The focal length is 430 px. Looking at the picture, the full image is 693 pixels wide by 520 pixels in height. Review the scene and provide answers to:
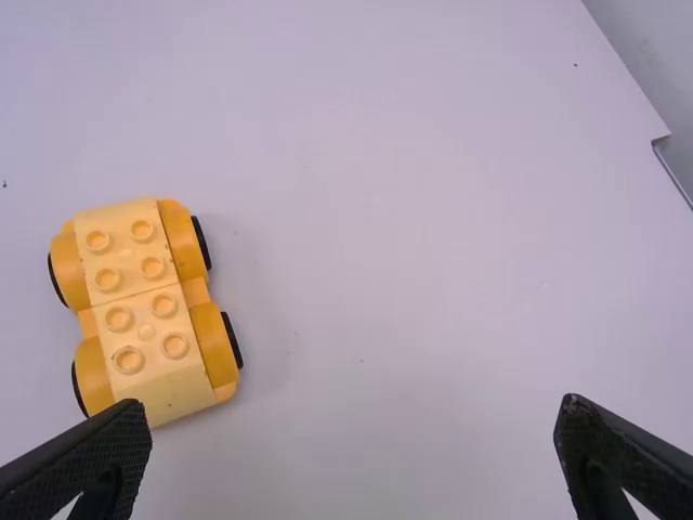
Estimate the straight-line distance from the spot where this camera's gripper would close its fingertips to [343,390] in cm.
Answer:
11.1

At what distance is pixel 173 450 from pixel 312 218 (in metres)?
0.128

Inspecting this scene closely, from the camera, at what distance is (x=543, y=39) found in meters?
0.332

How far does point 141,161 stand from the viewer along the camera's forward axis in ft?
0.714

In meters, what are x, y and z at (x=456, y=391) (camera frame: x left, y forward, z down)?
(-0.055, 0.216, 0.064)

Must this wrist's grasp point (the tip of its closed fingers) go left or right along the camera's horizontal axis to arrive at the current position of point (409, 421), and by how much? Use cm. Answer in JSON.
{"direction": "right", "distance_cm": 2.9}

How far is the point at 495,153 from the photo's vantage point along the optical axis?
0.278 m

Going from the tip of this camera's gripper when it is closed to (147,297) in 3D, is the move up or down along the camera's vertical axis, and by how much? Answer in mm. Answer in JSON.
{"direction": "up", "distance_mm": 23}

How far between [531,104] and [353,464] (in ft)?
0.874

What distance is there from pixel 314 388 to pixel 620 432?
0.476 feet

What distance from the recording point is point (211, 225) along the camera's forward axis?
215 mm

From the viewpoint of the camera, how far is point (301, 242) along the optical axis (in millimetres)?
224

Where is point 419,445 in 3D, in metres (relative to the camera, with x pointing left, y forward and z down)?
(-0.034, 0.202, 0.086)

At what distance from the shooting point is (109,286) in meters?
0.154

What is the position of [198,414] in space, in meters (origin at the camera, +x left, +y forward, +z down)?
(0.065, 0.184, 0.065)

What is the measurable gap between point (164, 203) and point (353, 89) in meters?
0.142

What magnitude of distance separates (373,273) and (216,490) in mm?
124

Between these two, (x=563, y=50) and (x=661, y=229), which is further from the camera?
(x=563, y=50)

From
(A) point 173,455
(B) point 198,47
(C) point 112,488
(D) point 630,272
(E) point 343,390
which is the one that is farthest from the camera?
(D) point 630,272

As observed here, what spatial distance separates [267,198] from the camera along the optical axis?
22.7 centimetres

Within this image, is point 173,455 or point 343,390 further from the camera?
point 343,390

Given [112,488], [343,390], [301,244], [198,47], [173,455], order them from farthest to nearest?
[198,47] → [301,244] → [343,390] → [173,455] → [112,488]

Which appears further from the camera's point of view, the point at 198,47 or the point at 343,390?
the point at 198,47

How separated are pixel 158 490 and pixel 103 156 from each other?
160mm

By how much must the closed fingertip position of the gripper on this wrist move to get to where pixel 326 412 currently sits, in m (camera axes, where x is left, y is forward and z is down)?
(0.011, 0.102, 0.034)

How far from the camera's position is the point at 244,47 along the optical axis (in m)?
0.258

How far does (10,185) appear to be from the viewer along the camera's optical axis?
0.198m
